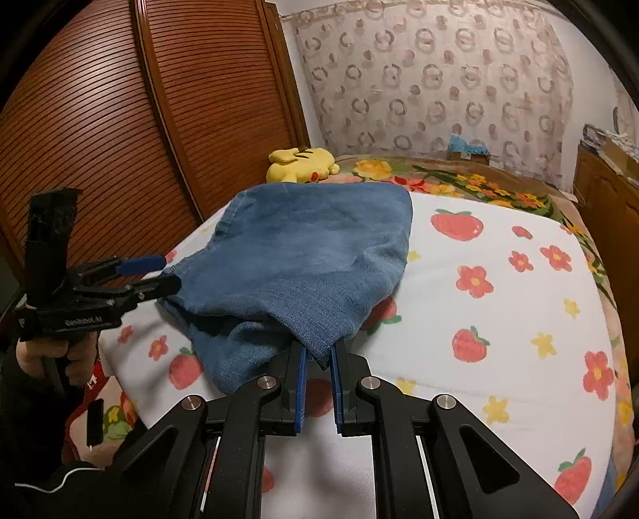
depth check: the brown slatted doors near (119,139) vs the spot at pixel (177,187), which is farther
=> The spot at pixel (177,187)
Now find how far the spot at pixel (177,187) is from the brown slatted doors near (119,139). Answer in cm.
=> 29.4 centimetres
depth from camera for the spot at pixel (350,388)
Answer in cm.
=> 8.0 centimetres
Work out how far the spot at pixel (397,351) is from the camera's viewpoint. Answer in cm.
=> 21.5 centimetres
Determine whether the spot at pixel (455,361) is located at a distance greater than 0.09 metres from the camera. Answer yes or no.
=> Yes
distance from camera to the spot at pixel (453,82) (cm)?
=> 112.8 centimetres
